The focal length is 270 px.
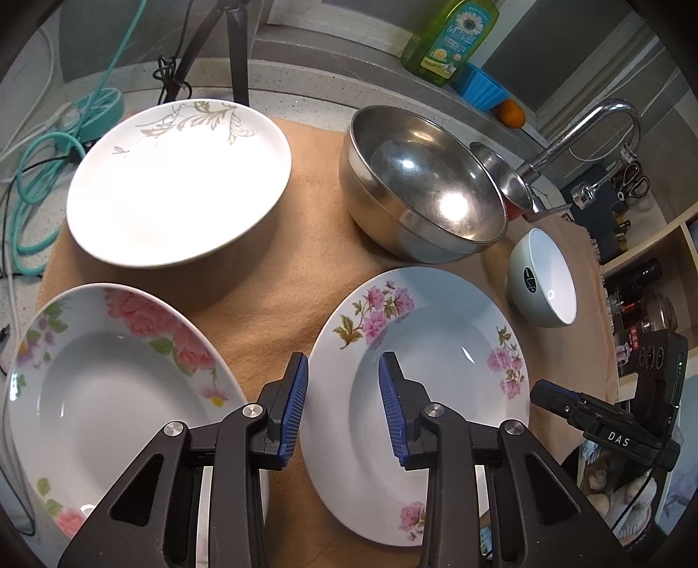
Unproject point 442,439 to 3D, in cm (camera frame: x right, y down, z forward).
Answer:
(2.8, 4.3, 6.5)

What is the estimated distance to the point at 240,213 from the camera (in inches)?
6.35

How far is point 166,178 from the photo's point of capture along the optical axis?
6.56 inches

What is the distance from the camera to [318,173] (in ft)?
0.729

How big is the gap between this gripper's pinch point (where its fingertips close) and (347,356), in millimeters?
18

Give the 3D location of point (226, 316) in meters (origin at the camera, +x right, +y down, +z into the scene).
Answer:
(-0.072, 0.016, 0.152)

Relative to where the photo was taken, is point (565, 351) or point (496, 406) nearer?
point (496, 406)

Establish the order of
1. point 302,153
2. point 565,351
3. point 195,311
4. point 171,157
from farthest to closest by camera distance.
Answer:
point 565,351 → point 302,153 → point 171,157 → point 195,311

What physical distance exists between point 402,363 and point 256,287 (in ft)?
0.360

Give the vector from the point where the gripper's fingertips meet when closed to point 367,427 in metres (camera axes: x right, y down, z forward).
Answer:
(0.015, 0.050, 0.019)

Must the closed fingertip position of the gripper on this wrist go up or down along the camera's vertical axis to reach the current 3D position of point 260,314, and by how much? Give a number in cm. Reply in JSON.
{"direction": "up", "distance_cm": 2.0}

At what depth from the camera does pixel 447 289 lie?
0.194 m

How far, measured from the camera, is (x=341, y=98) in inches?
13.36

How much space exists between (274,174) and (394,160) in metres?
0.103

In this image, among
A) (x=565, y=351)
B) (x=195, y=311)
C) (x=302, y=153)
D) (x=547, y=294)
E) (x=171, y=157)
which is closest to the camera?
(x=195, y=311)

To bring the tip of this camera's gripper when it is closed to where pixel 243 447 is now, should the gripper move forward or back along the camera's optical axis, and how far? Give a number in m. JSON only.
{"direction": "back", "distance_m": 0.069}

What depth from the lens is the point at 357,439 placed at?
0.458 ft

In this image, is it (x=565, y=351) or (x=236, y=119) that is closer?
(x=236, y=119)

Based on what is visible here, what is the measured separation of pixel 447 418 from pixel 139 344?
0.149 meters

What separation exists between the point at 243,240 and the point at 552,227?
529 mm

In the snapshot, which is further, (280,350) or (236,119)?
(236,119)

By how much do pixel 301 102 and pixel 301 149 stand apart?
0.171 metres

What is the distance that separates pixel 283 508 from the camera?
119mm

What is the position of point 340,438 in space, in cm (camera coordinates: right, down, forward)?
(-0.2, 8.0, 12.9)

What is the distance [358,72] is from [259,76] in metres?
0.148

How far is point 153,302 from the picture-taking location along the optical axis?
4.33 inches

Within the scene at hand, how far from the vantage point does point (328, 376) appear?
13.9cm
